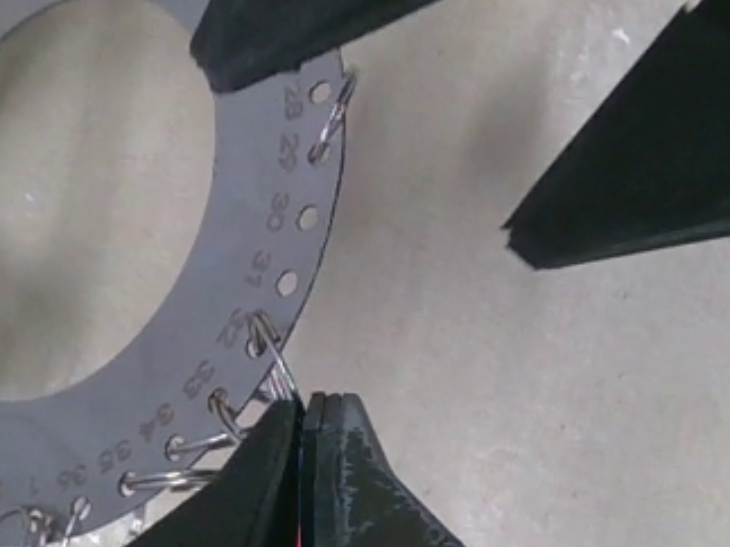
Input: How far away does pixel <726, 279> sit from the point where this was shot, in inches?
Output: I'd say 10.9 in.
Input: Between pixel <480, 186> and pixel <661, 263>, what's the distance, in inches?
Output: Estimated: 2.2 in.
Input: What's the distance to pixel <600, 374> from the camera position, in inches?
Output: Close to 10.7 in.
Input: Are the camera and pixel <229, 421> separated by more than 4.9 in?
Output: yes
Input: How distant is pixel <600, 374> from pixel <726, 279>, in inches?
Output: approx 1.8 in
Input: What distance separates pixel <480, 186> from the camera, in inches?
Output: It's roughly 10.4 in from the lens.
